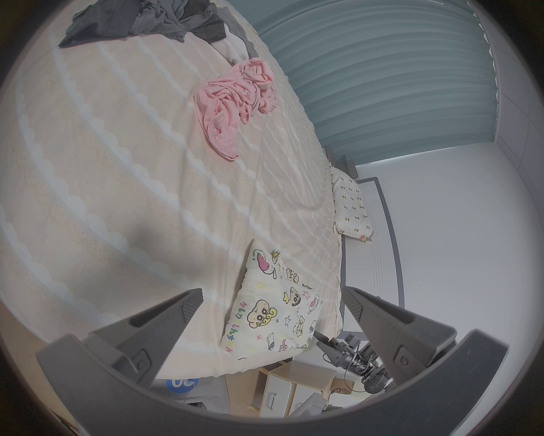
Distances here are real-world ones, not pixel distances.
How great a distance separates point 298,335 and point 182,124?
0.468 m

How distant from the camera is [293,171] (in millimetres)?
507

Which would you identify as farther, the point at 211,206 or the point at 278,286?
the point at 278,286

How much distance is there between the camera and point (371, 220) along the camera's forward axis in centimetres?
115.1

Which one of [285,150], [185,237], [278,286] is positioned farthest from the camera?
[285,150]

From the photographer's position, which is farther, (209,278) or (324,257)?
(324,257)

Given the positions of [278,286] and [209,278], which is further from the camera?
[278,286]

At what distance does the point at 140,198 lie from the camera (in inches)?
5.19

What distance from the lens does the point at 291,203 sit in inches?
17.30

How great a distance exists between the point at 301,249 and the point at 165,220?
15.69 inches

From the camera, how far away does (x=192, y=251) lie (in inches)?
7.01

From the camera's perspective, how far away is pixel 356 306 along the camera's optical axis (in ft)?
0.238

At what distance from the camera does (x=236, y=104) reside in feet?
0.836

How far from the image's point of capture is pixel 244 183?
0.284 metres

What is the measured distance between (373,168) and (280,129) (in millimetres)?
1525

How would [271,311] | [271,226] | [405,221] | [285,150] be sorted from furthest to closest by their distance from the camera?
[405,221] > [285,150] > [271,226] > [271,311]

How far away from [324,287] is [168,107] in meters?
0.787

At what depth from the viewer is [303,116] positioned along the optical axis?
2.847 feet

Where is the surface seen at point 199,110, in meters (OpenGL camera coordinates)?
(-0.126, 0.189, -0.207)

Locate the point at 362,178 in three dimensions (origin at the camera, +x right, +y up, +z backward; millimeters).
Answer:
(1020, 439, -1452)

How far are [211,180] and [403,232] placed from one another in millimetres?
1378

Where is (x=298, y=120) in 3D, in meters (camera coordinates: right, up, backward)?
(0.157, 0.559, -0.741)

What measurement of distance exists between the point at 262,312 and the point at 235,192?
205 millimetres
